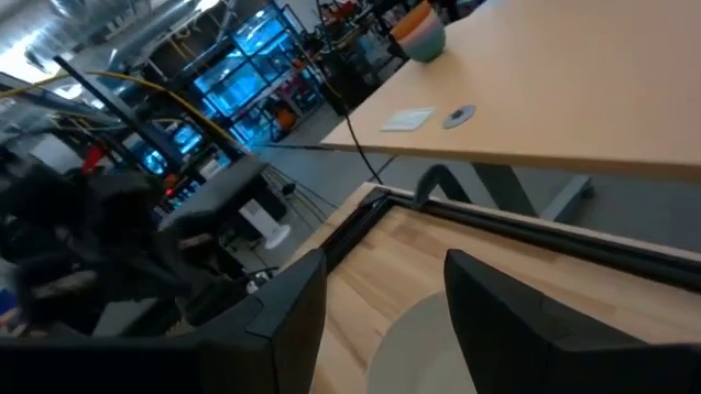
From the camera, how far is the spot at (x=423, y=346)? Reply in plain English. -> The camera is 0.393 m from the spot at (x=423, y=346).
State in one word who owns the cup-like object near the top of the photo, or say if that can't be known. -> Unknown
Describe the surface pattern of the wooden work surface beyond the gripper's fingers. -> Wood grain in joined strips
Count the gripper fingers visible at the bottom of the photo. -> Two gripper fingers
